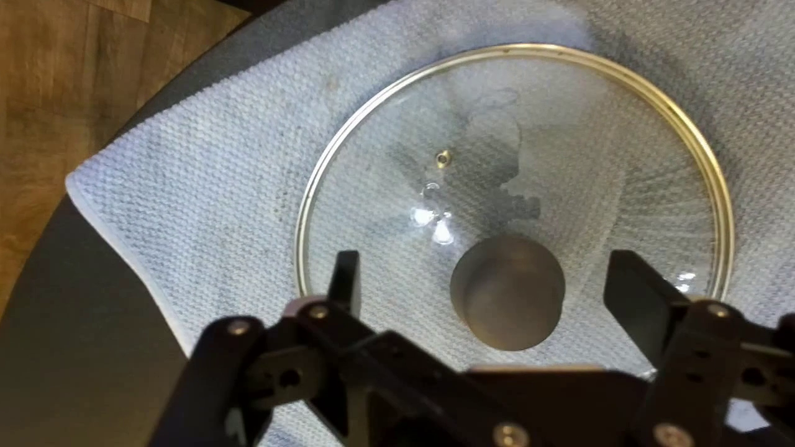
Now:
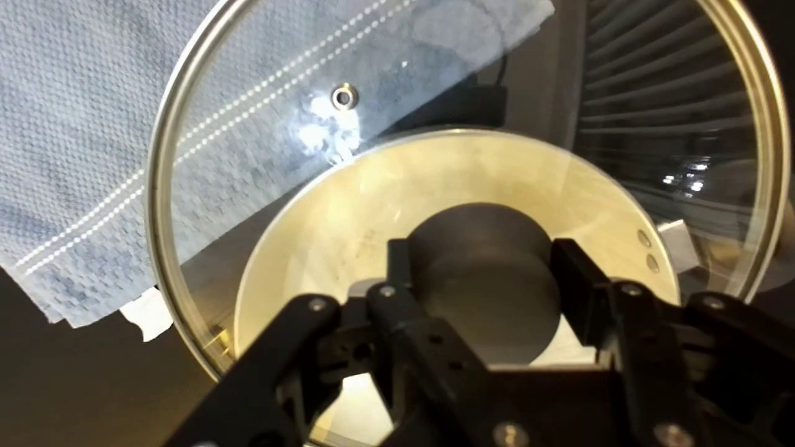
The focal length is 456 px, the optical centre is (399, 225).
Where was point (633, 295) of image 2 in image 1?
on the gripper
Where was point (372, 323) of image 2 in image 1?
on the gripper
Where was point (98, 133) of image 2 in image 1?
hidden
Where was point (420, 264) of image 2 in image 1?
moved
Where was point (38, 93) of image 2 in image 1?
hidden
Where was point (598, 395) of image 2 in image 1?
on the gripper
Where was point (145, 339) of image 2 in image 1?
out of view
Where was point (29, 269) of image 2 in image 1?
out of view
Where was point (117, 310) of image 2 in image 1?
out of view
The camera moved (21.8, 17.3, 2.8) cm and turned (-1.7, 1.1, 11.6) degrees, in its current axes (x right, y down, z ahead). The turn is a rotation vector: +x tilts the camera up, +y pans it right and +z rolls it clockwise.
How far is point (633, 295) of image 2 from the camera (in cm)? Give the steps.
Same point in image 1: it moves with the camera, so can't triangulate
Depth by eye ~ 12.3 cm
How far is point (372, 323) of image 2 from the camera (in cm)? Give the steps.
Same point in image 1: it moves with the camera, so can't triangulate
Depth by eye ~ 11.7 cm
